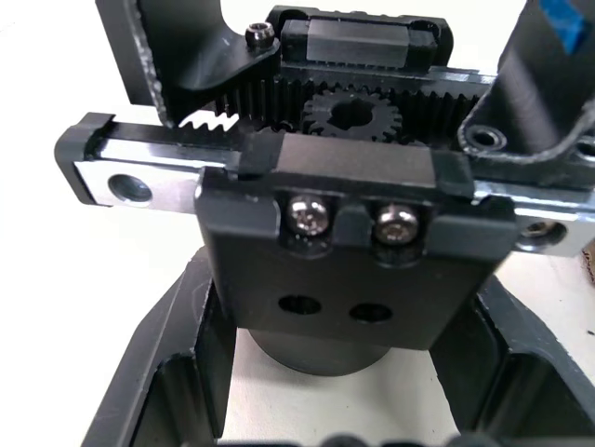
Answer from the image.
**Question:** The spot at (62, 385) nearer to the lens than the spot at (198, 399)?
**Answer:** Nope.

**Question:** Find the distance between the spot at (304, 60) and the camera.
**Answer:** 2.8in.

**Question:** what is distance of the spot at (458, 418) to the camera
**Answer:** 2.8in.

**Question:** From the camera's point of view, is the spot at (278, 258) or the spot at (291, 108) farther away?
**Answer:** The spot at (291, 108).

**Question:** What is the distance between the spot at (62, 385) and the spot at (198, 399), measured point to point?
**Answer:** 2.1in.

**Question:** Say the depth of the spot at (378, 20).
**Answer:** 3.0in.

